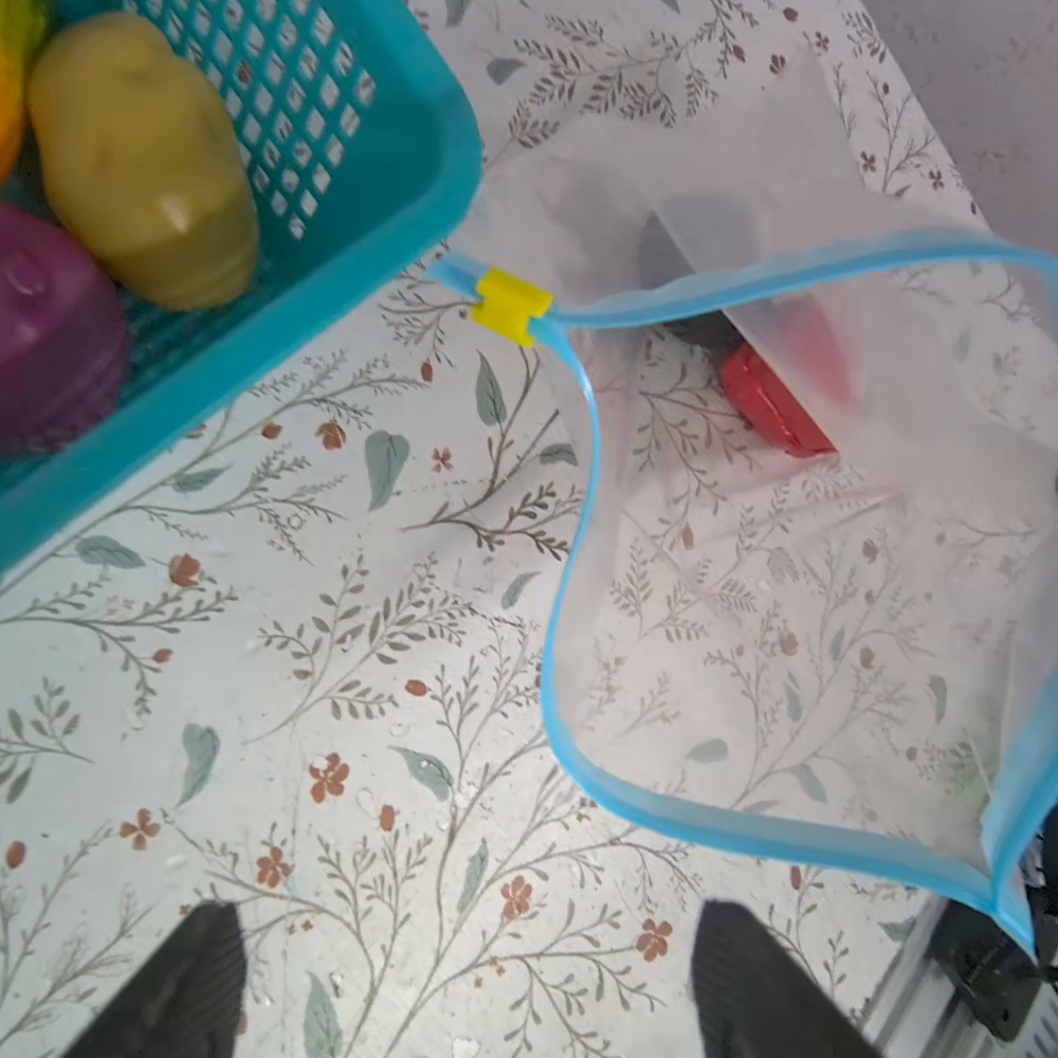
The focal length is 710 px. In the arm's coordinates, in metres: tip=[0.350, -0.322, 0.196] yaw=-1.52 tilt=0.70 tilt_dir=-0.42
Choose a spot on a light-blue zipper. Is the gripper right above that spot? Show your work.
Light-blue zipper: pixel (550, 666)
Going straight down, the gripper lands at: (279, 750)
Gap right in the picture ≈ 0.112 m
Gap up in the picture ≈ 0.029 m
Picture right, in the arm's axes = (cos(yaw), sin(yaw)) = (cos(-1.52), sin(-1.52)) = (0.051, -0.999)
Picture up, in the arm's axes = (-sin(yaw), cos(yaw)) = (0.999, 0.051)
Move = gap right × picture right + gap up × picture up = 0.112 × (0.051, -0.999) + 0.029 × (0.999, 0.051) = (0.035, -0.110) m
New position = tip + move = (0.350, -0.322) + (0.035, -0.110) = (0.385, -0.432) m
Distance to move = √(0.035² + (-0.110)²) = 0.115 m
Lined up (within 0.02 m)? 0.115 ≥ 0.02, so no
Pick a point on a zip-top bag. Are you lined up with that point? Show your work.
Zip-top bag: pixel (809, 613)
Going straight down, the gripper lands at: (279, 750)
Gap right in the picture ≈ 0.278 m
Gap up in the picture ≈ 0.053 m
Picture right, in the arm's axes = (cos(yaw), sin(yaw)) = (cos(-1.52), sin(-1.52)) = (0.051, -0.999)
Picture up, in the arm's axes = (-sin(yaw), cos(yaw)) = (0.999, 0.051)
Move = gap right × picture right + gap up × picture up = 0.278 × (0.051, -0.999) + 0.053 × (0.999, 0.051) = (0.067, -0.275) m
New position = tip + move = (0.350, -0.322) + (0.067, -0.275) = (0.417, -0.597) m
Distance to move = √(0.067² + (-0.275)²) = 0.283 m
Lined up (within 0.02 m)? 0.283 ≥ 0.02, so no
